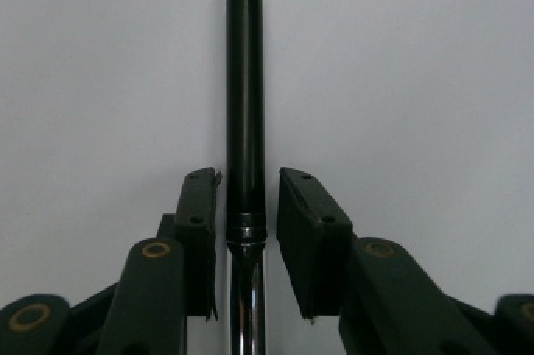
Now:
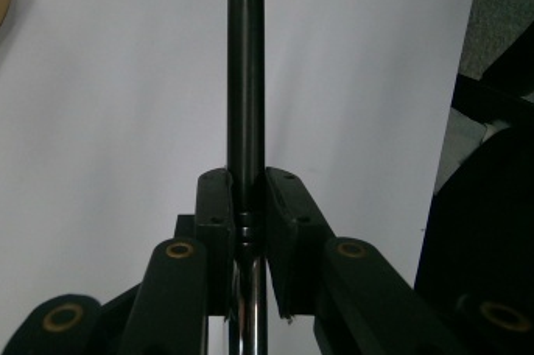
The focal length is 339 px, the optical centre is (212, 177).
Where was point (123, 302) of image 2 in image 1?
on the gripper
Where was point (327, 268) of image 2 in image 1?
on the gripper
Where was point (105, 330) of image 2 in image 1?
on the gripper
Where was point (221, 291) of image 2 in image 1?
on the gripper
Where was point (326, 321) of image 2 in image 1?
on the gripper
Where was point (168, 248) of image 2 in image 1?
on the gripper
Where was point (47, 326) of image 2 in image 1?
on the gripper
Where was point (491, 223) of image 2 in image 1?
out of view
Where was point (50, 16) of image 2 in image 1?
out of view
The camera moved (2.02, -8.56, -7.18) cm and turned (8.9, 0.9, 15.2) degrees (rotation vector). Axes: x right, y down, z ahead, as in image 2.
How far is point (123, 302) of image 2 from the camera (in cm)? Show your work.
In image 1: it moves with the camera, so can't triangulate
Depth by eye: about 6.3 cm
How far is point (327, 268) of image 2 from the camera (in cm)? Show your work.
In image 1: it moves with the camera, so can't triangulate
Depth by eye: about 6.5 cm
